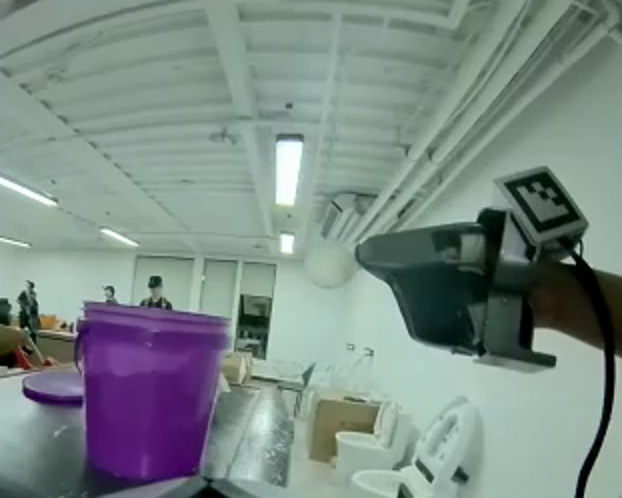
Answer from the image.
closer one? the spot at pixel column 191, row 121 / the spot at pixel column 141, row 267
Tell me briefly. Looks like the spot at pixel column 191, row 121.
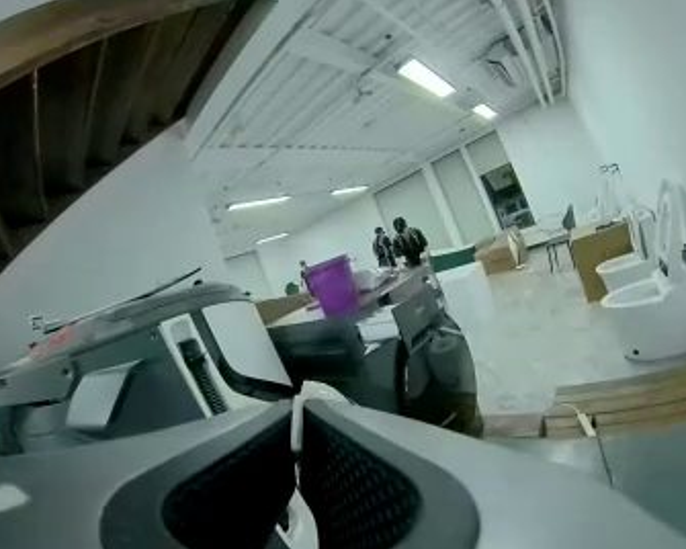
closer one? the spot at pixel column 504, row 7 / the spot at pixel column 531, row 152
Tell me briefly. Looks like the spot at pixel column 504, row 7.
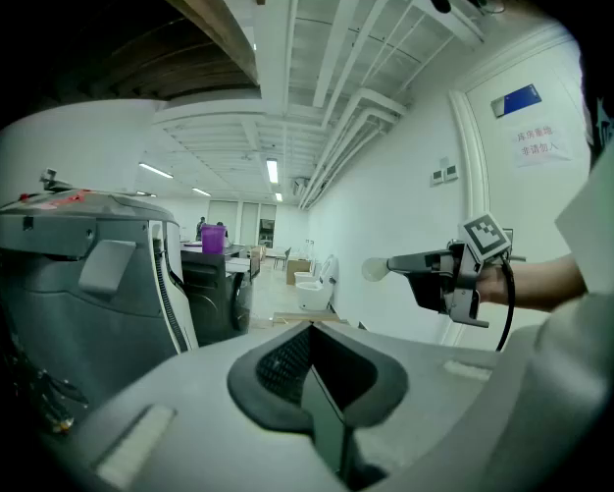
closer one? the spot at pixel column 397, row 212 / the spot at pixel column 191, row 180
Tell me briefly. Looks like the spot at pixel column 397, row 212.
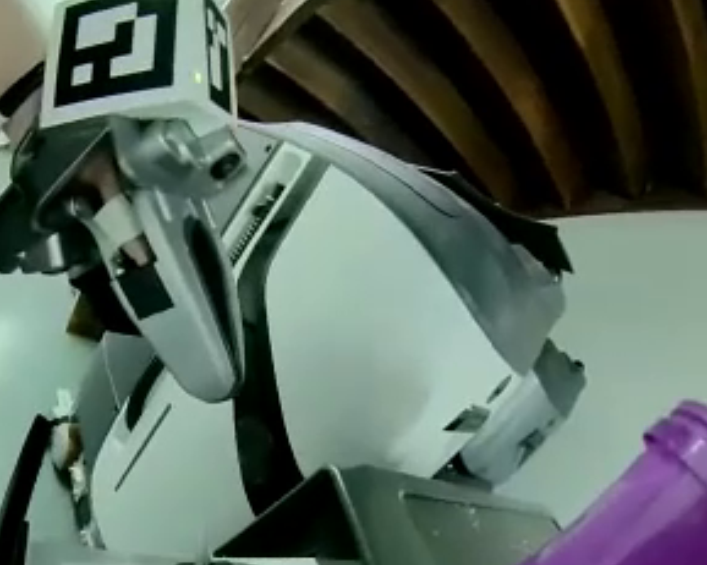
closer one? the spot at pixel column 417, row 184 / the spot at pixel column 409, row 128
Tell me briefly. Looks like the spot at pixel column 417, row 184.
